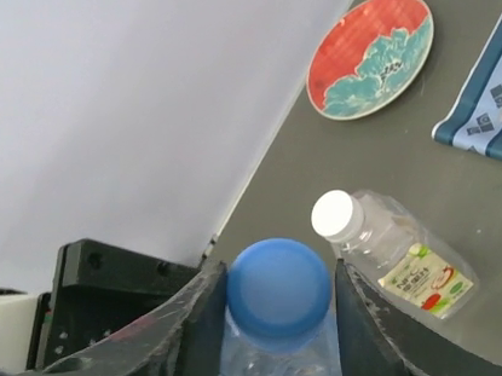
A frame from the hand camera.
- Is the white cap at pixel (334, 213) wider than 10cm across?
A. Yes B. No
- B.
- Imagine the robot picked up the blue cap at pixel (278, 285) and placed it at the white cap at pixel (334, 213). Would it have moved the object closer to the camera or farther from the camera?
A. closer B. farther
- B.
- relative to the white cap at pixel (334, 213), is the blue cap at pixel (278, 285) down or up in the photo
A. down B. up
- A.
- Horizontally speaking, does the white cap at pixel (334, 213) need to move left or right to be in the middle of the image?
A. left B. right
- A.
